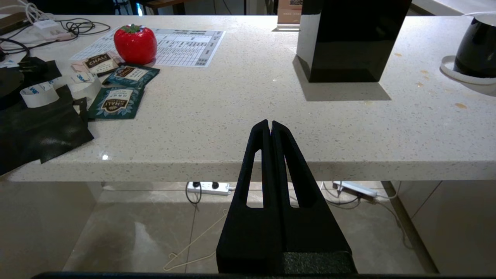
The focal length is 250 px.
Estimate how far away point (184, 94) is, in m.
0.433
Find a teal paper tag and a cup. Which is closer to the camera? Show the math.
Teal paper tag: pixel (116, 103), depth ≈ 39.6 cm
Cup: pixel (476, 55), depth ≈ 44.2 cm
Depths: 39.6 < 44.2
Closer to the camera: teal paper tag
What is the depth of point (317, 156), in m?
0.325
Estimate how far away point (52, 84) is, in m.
0.420
